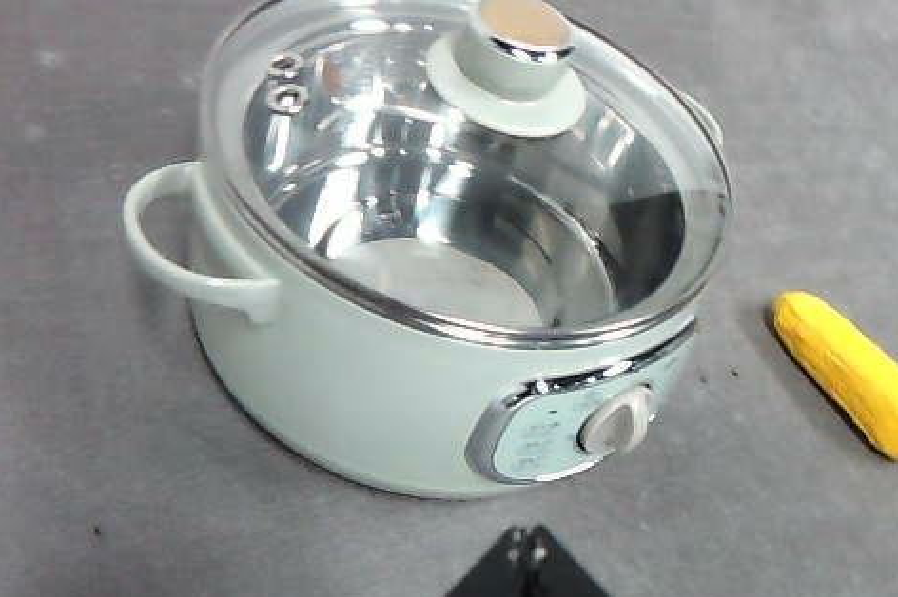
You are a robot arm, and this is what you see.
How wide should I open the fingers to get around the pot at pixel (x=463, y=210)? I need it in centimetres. Something like 23 cm.
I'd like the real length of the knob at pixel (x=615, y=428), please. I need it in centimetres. About 4 cm.
